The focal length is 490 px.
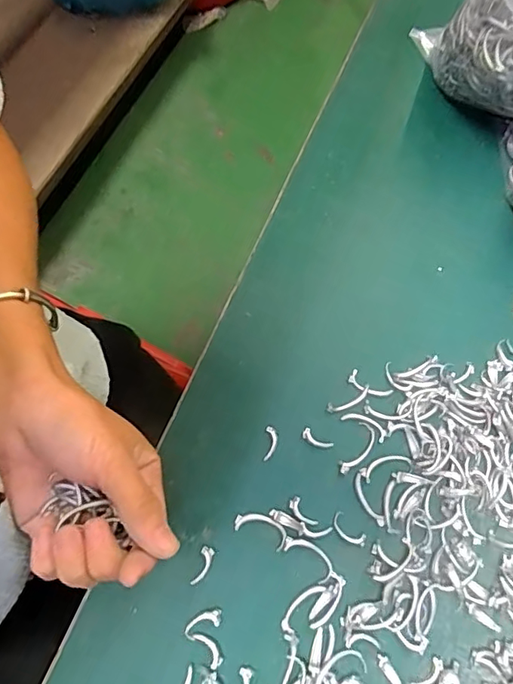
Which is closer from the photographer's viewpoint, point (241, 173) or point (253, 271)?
point (253, 271)

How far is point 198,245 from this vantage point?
42.39 inches

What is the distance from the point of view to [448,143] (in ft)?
1.198

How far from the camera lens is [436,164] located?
360mm

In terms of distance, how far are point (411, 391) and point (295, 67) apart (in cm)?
118.6

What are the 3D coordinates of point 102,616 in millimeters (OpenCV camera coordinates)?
(-80, 144, 300)

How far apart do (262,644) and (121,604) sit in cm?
8.0

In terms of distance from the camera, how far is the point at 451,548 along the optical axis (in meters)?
0.295

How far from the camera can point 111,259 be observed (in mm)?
1126

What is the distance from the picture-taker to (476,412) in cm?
31.0

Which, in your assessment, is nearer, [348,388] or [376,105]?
[348,388]

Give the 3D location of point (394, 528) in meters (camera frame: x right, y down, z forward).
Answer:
(0.083, 0.106, 0.300)

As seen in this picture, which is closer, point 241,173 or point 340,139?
point 340,139

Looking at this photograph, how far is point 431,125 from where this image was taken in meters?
0.372

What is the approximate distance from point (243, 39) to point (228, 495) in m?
1.313

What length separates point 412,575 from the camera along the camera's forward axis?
29.2 centimetres

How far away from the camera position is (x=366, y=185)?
1.175ft

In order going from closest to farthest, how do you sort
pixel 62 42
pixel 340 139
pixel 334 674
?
pixel 334 674 < pixel 340 139 < pixel 62 42

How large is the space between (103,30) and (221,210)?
465 millimetres

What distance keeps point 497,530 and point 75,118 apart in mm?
1140

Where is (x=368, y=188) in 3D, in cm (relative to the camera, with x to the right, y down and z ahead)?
(8.7, -11.9, 35.7)

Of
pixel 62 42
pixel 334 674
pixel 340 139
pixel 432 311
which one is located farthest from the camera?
pixel 62 42

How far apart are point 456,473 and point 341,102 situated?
294 mm
